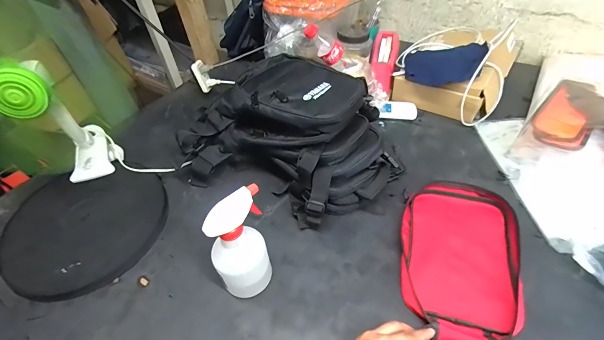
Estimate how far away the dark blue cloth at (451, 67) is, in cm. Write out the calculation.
Opposite edges: (404, 64), (487, 52)
Actual span ≈ 19.7 cm
Span in pixels = √((487 − 404)² + (64 − 52)²) = 84 px
Focal length ≈ 300 px
Depth = focal length × actual span / span in pixels = 300 × 19.7 / 84 = 70.4 cm
